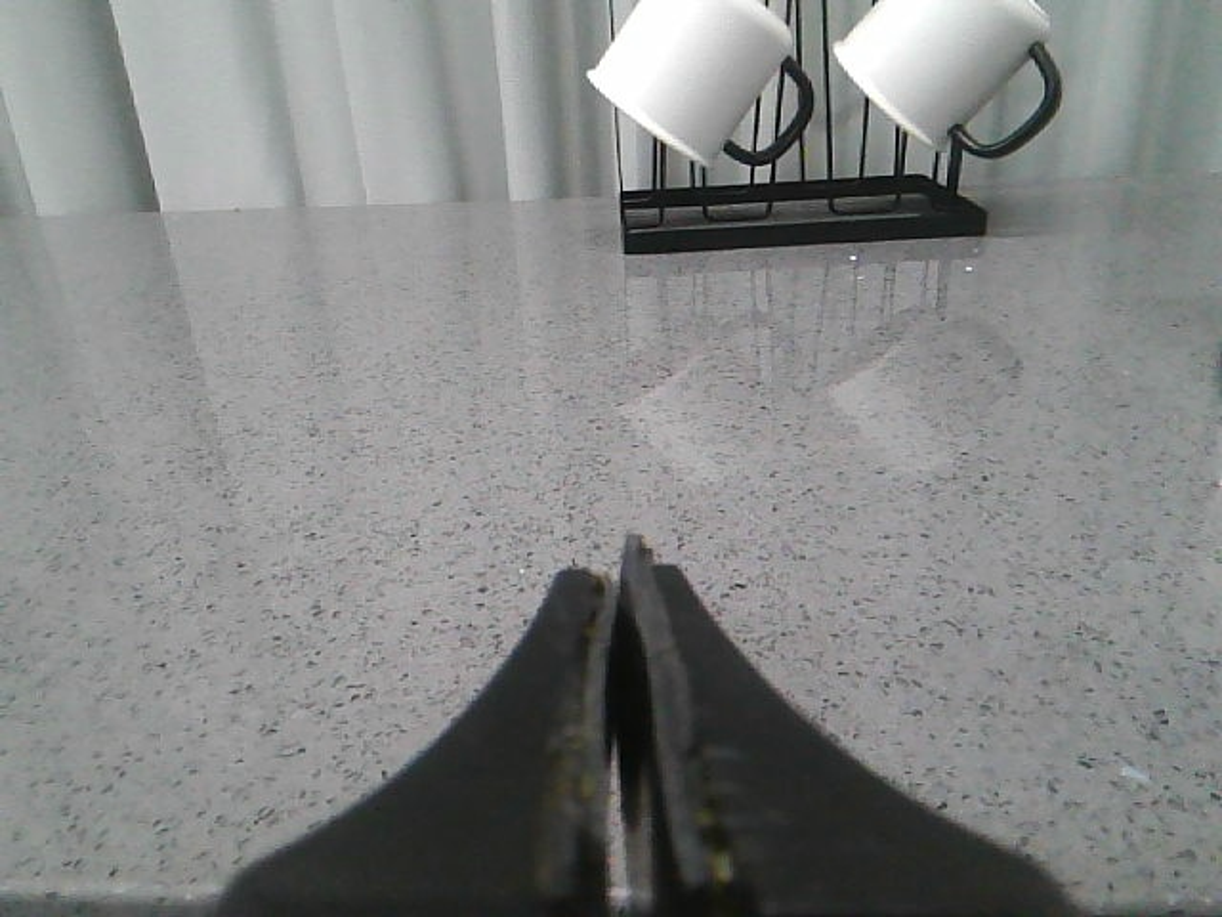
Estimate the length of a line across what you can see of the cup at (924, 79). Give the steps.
Actual size ≈ 10.9 cm
Opposite edges: (852, 79), (1058, 79)
Size in the image = 1058 − 852 = 206 px
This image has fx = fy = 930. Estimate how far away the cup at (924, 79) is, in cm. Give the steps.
Distance = focal length × actual size / size in the image = 930 × 10.9 / 206 = 49.2 cm
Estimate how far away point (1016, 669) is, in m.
0.225
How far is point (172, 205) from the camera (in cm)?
77.5
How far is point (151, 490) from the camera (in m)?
0.334
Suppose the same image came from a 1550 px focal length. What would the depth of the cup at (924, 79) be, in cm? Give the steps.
Distance = focal length × actual size / size in the image = 1550 × 10.9 / 206 = 82.0 cm
